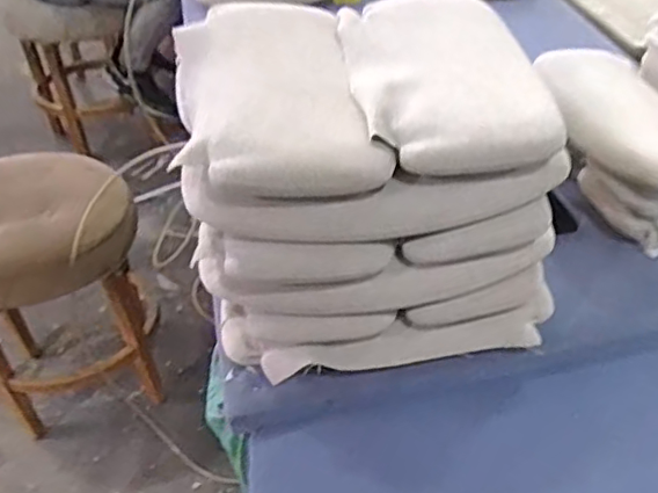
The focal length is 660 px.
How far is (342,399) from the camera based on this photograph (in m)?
0.87

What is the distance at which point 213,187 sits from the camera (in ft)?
2.25

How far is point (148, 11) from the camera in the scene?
2314 millimetres

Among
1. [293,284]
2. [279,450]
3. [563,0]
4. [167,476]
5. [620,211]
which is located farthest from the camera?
[563,0]

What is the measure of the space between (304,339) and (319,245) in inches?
5.75

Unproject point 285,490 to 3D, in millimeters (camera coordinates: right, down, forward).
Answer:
(-51, 300, 807)

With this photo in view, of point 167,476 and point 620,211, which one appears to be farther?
point 167,476

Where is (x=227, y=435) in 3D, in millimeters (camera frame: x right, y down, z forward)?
(-183, 356, 1254)

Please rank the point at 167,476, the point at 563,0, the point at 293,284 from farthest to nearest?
1. the point at 563,0
2. the point at 167,476
3. the point at 293,284

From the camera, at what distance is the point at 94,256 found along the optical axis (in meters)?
1.52

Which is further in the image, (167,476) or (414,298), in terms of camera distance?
(167,476)

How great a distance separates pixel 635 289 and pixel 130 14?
1.85 m

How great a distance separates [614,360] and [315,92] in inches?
21.09

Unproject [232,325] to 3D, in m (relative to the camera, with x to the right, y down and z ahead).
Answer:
(-0.116, 0.102, 0.853)

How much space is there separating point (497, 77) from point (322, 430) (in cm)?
49.1

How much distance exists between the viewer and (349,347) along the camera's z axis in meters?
0.85

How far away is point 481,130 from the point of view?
2.280 ft

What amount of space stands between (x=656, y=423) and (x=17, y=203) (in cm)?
141.7

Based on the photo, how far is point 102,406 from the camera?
184.5 cm

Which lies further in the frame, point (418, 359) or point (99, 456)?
point (99, 456)

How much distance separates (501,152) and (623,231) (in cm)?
49.2

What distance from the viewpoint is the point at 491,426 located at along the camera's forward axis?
0.83 metres

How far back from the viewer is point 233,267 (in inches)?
28.83
